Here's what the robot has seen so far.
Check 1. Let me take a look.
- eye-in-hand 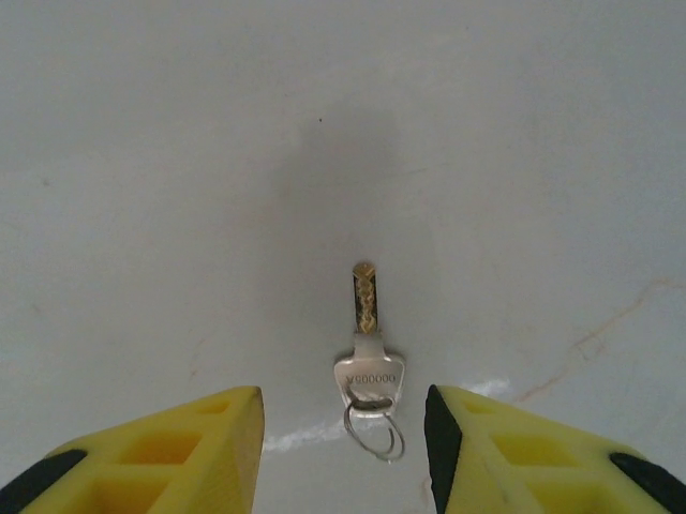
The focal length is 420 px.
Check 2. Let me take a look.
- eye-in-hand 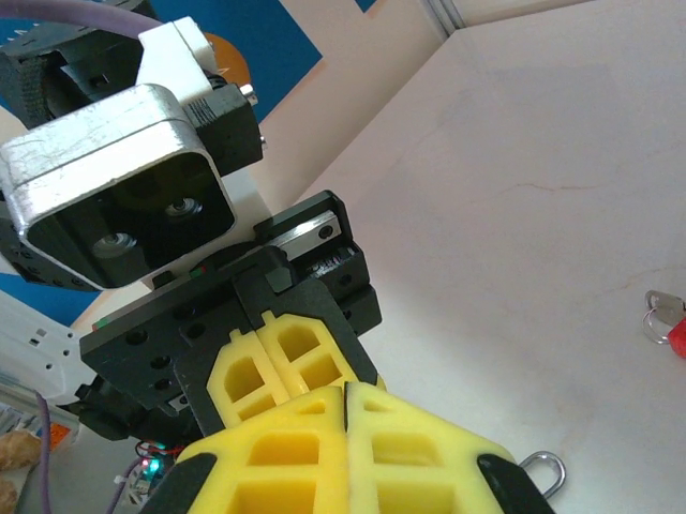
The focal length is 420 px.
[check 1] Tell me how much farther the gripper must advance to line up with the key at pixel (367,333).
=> 4.4 centimetres
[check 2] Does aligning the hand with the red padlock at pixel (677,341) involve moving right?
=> yep
